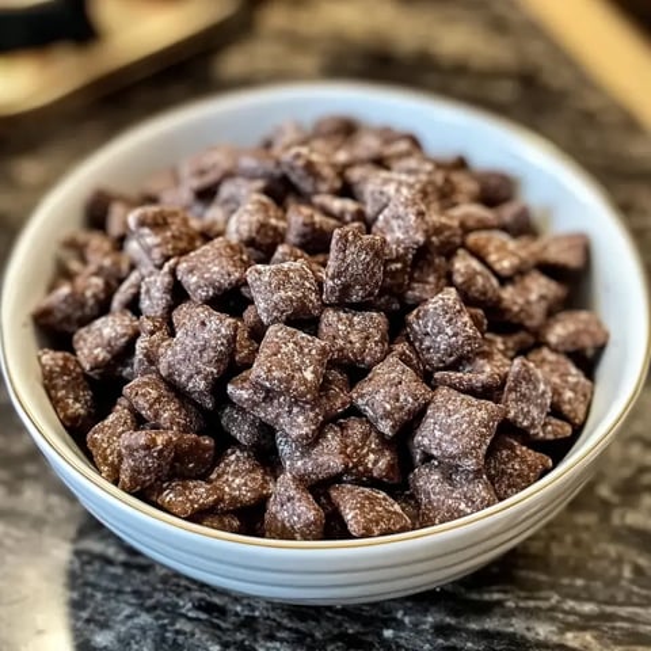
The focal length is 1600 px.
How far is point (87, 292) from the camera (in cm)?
48.4
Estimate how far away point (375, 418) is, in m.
0.44
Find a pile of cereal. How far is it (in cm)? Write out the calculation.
Position in the image: (319, 337)
Edge pixels: (38, 324), (604, 341)
Size in pixels = √((604 - 38)² + (341 - 324)²) = 566 px
Real size ≈ 16.0 cm
Distance = focal length × real size / size in pixels = 1600 × 16.0 / 566 = 45.2 cm
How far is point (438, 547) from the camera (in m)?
0.41
